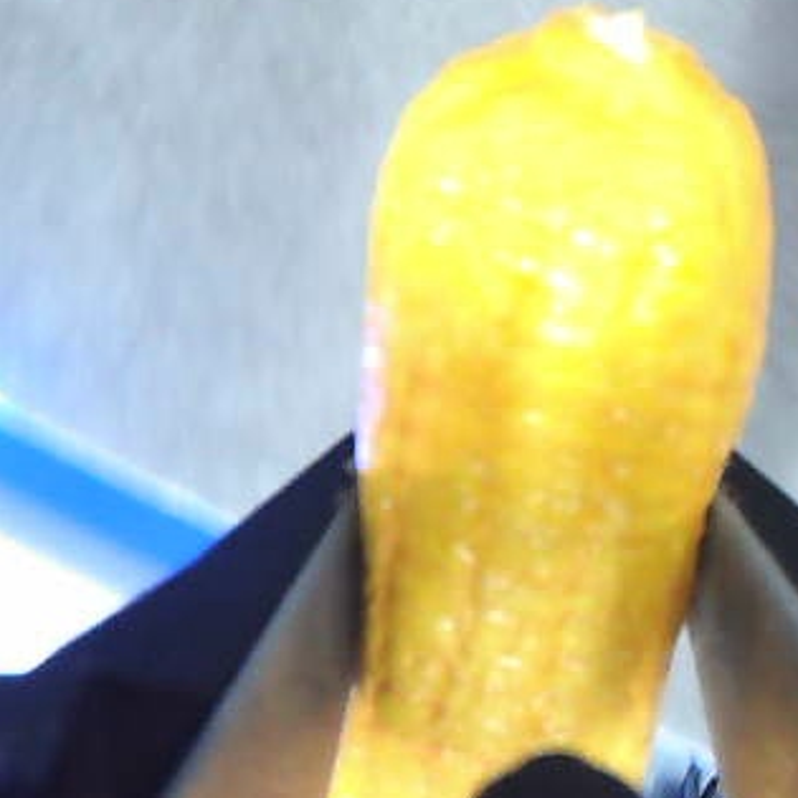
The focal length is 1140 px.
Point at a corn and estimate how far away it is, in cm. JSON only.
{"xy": [568, 234], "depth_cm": 9.7}
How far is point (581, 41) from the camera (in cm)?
10.7
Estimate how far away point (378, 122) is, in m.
0.250
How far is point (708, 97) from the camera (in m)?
0.110
